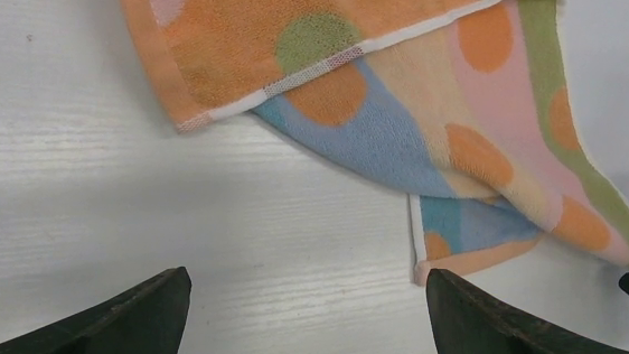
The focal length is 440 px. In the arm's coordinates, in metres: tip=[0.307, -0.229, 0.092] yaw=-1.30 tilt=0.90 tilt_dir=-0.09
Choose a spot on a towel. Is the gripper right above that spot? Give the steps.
Towel: at (412, 67)
Where the gripper would land: (250, 253)
Offset right in the image ≈ 0.095 m
Offset up in the image ≈ 0.101 m
Image right, in the arm's axes = (cos(yaw), sin(yaw)) = (cos(-1.30), sin(-1.30)) = (0.267, -0.964)
Image up, in the arm's axes = (-sin(yaw), cos(yaw)) = (0.964, 0.267)
Move = offset right · image right + offset up · image up = 0.095 · (0.267, -0.964) + 0.101 · (0.964, 0.267) = (0.123, -0.065) m
New position = tip + move = (0.307, -0.229) + (0.123, -0.065) = (0.430, -0.294) m
Length of the move = √(0.123² + (-0.065)²) = 0.139 m
Lined up (within 0.02 m)? 0.139 ≥ 0.02, so no
